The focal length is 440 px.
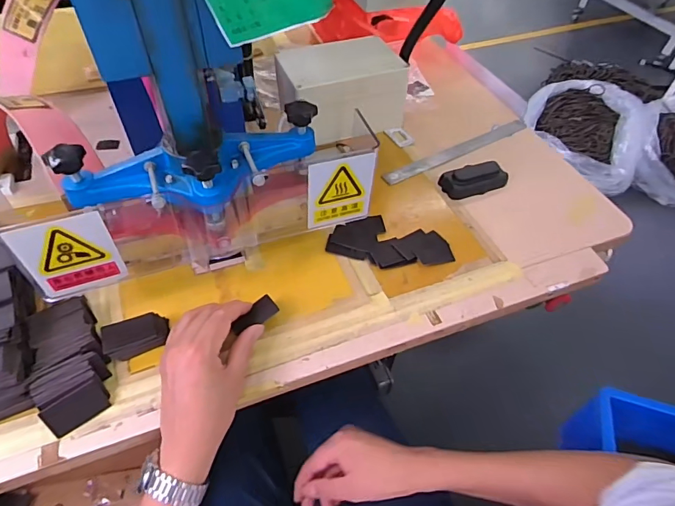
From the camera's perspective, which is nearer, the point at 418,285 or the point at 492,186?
the point at 418,285

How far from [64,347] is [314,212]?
0.993ft

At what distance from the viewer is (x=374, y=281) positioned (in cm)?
56.7

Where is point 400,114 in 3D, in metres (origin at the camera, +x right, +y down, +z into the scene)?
(0.091, -0.200, 0.630)

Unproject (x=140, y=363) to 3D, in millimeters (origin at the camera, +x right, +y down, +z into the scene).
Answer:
(-216, 121, 477)

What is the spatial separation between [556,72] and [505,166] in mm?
2045

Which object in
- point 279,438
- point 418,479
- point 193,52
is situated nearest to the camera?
point 193,52

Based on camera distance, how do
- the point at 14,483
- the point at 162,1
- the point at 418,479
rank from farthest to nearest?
1. the point at 418,479
2. the point at 14,483
3. the point at 162,1

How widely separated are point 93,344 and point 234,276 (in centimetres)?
17.4

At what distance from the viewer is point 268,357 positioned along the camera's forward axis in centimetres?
49.2

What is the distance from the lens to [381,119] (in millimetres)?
614

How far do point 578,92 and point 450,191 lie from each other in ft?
5.923

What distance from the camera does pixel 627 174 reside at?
1820 millimetres

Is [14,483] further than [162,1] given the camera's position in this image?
Yes

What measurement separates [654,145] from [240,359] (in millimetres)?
2000

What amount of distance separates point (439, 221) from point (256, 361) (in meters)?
0.334

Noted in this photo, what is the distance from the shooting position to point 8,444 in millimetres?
427

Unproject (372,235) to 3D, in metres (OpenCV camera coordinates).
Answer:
(0.050, -0.025, 0.618)

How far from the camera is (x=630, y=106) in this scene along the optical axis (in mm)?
1877

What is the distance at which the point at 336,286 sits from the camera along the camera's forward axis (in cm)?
55.8

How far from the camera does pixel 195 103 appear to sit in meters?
0.415

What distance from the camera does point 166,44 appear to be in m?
0.367
